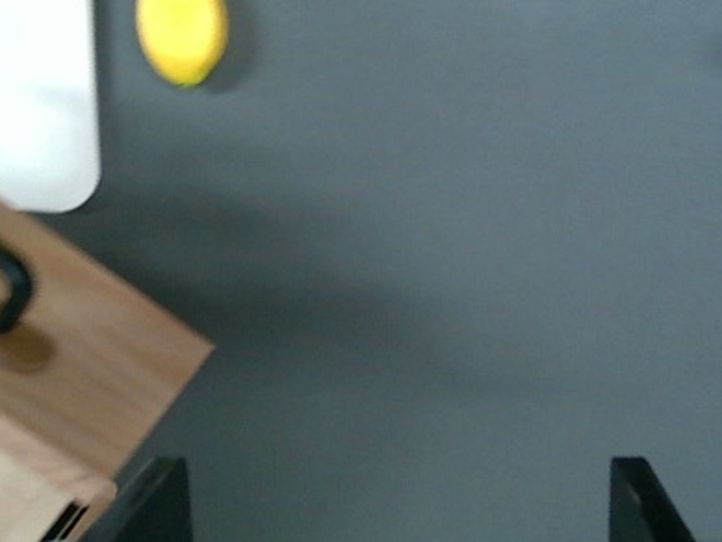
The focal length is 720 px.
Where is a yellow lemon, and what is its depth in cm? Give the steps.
Position in the image: (182, 21)
Edge pixels: (138, 34), (228, 11)
Size in the image = sqrt((228 - 138)^2 + (34 - 11)^2) = 93 px
Actual size ≈ 6.3 cm
Distance from the camera = focal length * actual size / size in the image = 720 * 6.3 / 93 = 48.8 cm
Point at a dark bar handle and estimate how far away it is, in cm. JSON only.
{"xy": [13, 271], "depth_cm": 27.9}
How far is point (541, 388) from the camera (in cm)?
60.8
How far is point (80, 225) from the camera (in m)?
0.56
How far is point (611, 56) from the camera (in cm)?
53.7
